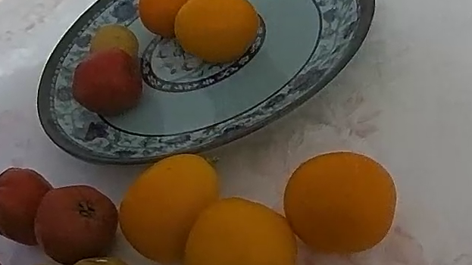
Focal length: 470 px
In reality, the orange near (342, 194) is 3.4 cm wide.
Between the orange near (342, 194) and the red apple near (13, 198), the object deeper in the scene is the red apple.
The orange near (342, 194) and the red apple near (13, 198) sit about 12.4 cm from each other.
